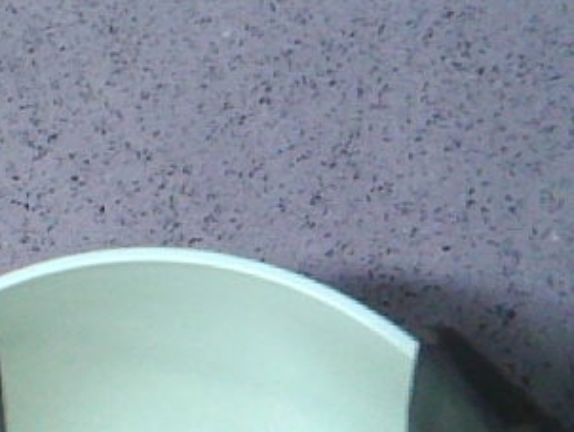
Along the camera's viewing axis, the bowl at pixel (208, 372) is 25 cm out.
Along the camera's viewing axis, the spot at (493, 174) is 31 cm out.
Along the camera's viewing axis, the spot at (470, 244) is 30 cm out.
Along the camera's viewing axis, the spot at (396, 330) is 20 cm out.
Along the camera's viewing axis, the spot at (343, 10) is 35 cm out.
Along the camera's viewing axis, the spot at (459, 307) is 30 cm out.
The estimated depth of the spot at (276, 37) from the camera is 35 cm.
distance from the spot at (82, 177) to the bowl at pixel (208, 372) is roughly 12 cm
